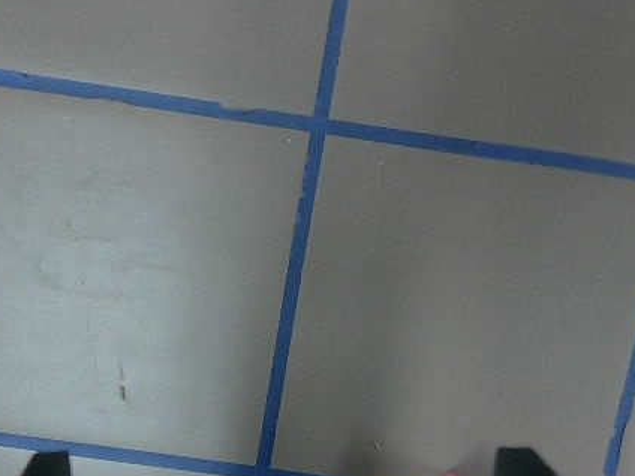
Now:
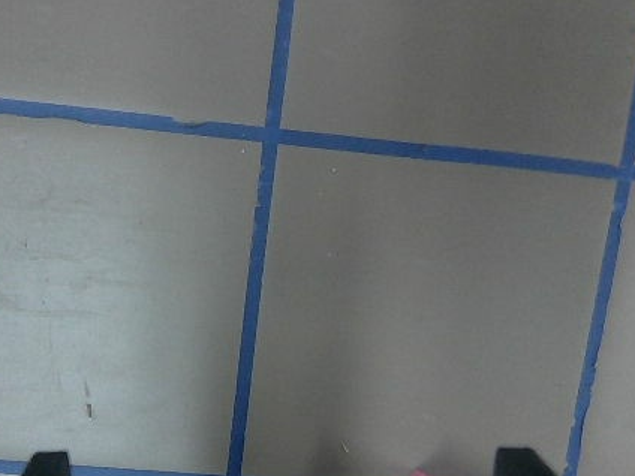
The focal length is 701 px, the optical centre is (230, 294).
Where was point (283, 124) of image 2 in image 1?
[332, 115]
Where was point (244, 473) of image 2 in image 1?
[274, 465]
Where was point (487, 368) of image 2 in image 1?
[527, 373]
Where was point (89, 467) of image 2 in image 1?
[119, 449]
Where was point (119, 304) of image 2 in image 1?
[157, 288]
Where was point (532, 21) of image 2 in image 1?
[593, 20]
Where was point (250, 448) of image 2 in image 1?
[281, 440]
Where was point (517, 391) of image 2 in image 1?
[556, 398]
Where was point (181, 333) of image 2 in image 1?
[218, 320]
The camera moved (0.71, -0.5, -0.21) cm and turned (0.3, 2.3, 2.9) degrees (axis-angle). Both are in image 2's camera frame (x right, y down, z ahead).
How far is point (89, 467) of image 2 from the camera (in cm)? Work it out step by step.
In image 1: (119, 449)
Lens distortion: small
With the camera's turn undone = (119, 449) rotated by (-0.3, -2.3, -2.9) degrees = (98, 460)
Shift in x = 98 - 89 = 9 px, too small to triangulate
Depth by eye ≈ 47.8 cm
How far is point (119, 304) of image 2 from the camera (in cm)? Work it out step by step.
In image 1: (157, 288)
Lens distortion: small
With the camera's turn undone = (157, 288) rotated by (-0.3, -2.3, -2.9) degrees = (128, 296)
Shift in x = 128 - 119 = 9 px, too small to triangulate
Depth by eye ≈ 46.2 cm
